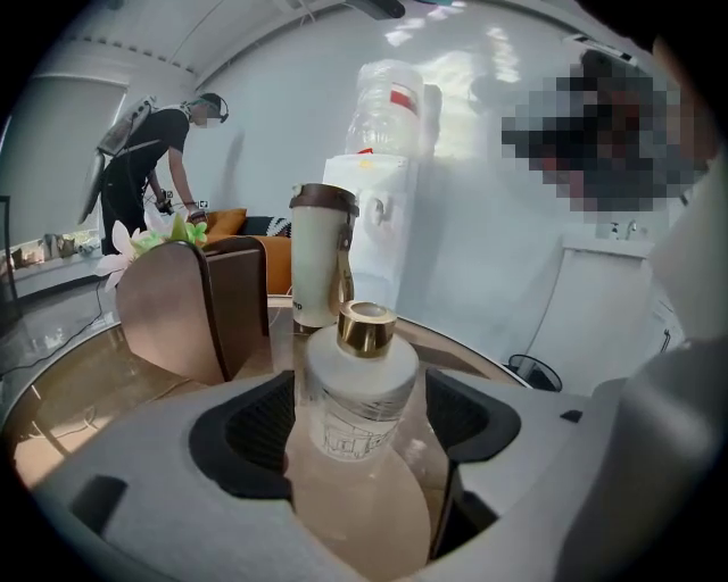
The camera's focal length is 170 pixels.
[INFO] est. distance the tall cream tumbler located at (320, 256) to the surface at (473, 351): 27.4cm
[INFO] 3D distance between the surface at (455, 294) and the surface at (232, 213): 141.8cm
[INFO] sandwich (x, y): no sandwich in view
